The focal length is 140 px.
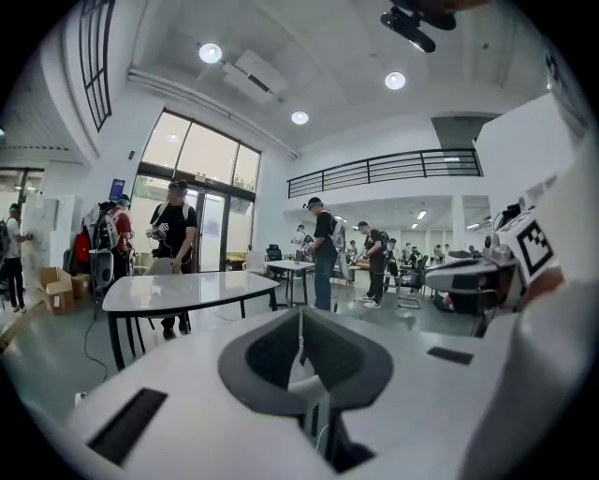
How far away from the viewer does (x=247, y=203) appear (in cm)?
479.1

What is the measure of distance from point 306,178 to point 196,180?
12.553 feet

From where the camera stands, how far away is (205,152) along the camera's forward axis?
3411 mm

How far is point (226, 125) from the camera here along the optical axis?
139.47 inches

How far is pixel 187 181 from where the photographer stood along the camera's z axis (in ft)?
10.006

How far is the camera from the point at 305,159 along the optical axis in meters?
5.436

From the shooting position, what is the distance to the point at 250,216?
4.903m

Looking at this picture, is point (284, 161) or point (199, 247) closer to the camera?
point (199, 247)

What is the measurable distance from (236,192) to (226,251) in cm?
195.7

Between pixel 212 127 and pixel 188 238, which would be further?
pixel 212 127

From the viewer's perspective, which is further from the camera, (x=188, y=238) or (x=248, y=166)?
(x=248, y=166)

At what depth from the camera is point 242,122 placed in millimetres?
3602

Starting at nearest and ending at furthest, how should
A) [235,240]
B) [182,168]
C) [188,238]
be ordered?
[188,238], [182,168], [235,240]

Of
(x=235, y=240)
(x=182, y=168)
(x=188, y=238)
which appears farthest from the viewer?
(x=235, y=240)

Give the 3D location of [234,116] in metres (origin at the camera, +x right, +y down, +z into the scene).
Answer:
(-2.020, -3.841, 3.343)

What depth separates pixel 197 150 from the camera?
3219 millimetres

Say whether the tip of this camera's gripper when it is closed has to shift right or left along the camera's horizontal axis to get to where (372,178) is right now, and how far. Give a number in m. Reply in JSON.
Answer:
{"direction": "right", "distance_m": 2.205}

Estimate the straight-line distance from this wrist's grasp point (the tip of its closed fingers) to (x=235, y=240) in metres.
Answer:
4.851

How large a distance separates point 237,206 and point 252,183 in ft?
3.624

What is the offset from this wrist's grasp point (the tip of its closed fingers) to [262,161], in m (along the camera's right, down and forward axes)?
(-1.424, -3.067, 4.843)

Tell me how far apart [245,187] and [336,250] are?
4.218m

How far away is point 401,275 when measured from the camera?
2.392m

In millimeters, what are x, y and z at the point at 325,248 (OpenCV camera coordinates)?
(334, 117, 1793)

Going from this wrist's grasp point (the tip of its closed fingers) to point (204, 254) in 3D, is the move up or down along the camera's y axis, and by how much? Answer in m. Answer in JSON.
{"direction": "down", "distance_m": 0.378}

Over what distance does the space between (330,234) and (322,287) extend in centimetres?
69.2

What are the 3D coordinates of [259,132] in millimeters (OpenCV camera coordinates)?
(-1385, -3758, 4162)

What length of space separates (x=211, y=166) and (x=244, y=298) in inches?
175.06
